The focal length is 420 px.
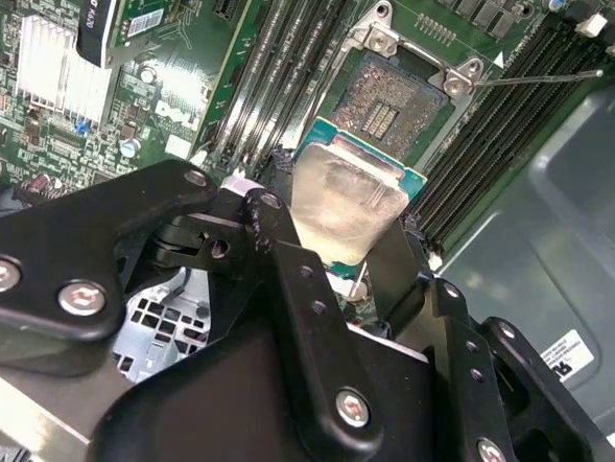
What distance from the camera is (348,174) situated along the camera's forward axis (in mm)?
138

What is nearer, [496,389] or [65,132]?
[496,389]

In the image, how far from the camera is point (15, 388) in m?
0.06

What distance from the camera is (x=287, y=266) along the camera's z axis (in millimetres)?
86

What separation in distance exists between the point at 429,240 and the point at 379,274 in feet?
0.44

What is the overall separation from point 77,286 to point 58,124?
216mm

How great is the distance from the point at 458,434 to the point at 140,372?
0.25 meters

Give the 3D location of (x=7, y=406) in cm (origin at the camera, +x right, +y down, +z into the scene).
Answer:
(-4.1, 2.4, 5.6)

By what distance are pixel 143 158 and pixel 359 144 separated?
0.16 m

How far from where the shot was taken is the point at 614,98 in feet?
0.67

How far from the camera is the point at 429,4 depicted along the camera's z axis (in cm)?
19.5

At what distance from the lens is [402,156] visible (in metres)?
0.24

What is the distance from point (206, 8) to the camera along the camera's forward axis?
0.656 ft

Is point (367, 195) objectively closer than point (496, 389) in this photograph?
No

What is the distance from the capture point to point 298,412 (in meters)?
0.06

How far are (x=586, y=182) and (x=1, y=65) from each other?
30.6cm

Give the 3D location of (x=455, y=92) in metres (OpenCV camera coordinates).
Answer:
(0.077, -0.072, 0.212)

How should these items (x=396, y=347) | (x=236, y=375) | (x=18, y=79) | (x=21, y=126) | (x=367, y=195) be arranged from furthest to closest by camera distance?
(x=21, y=126) > (x=18, y=79) > (x=367, y=195) > (x=396, y=347) > (x=236, y=375)

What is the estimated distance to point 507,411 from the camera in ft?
0.33

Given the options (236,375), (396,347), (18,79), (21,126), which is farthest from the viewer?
(21,126)

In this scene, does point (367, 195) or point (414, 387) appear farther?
point (367, 195)

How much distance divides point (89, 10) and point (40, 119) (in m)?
0.12

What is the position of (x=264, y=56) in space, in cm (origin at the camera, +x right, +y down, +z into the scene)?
(-2.2, -8.8, 20.9)
